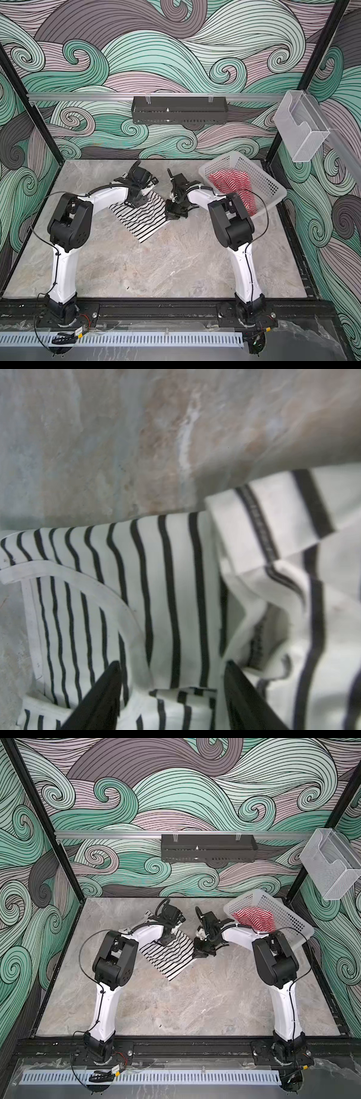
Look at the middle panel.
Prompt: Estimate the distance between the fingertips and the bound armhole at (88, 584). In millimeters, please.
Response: About 86 mm

